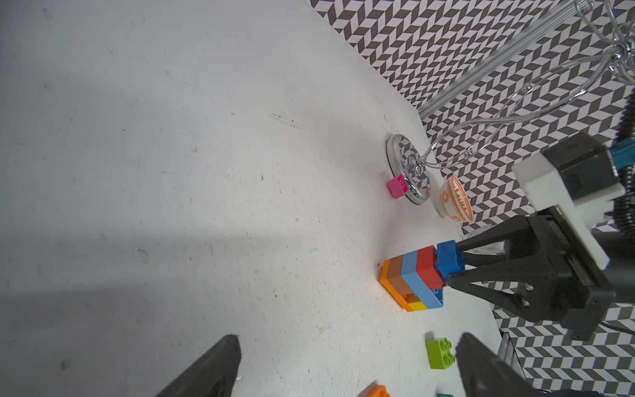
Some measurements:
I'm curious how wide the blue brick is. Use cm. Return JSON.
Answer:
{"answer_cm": 2.8}
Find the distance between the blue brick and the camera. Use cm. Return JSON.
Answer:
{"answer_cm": 23.1}
